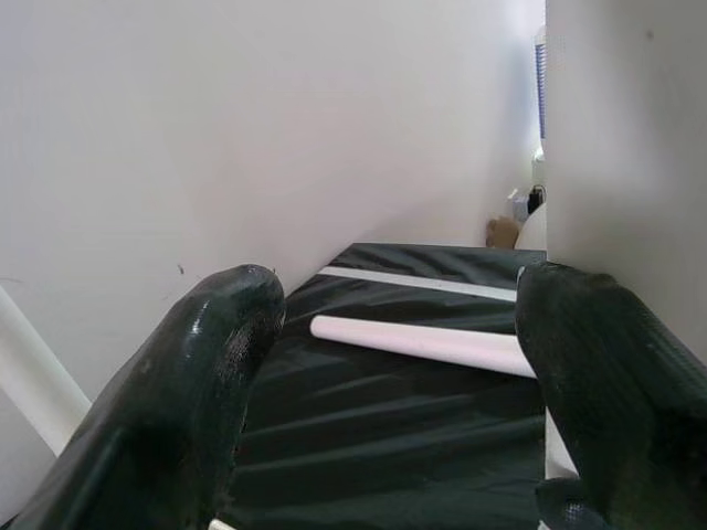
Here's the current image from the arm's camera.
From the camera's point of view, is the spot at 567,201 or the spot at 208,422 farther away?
The spot at 567,201
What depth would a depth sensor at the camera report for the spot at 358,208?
79 centimetres
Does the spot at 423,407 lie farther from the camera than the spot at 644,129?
Yep
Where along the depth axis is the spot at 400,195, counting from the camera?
86 centimetres
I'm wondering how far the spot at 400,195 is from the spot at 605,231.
79 centimetres
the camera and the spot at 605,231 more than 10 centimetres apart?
Nope
